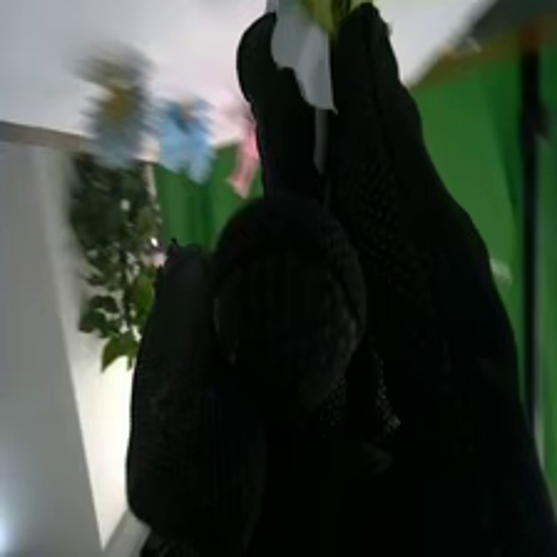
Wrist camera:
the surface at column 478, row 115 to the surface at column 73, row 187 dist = 9.2 ft.
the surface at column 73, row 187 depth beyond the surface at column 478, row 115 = 4.0 ft.
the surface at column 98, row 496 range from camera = 7.9 ft.
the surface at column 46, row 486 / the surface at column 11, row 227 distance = 4.0 ft.
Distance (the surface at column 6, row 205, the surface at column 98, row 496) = 4.9 ft.
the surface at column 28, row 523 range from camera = 7.8 ft.
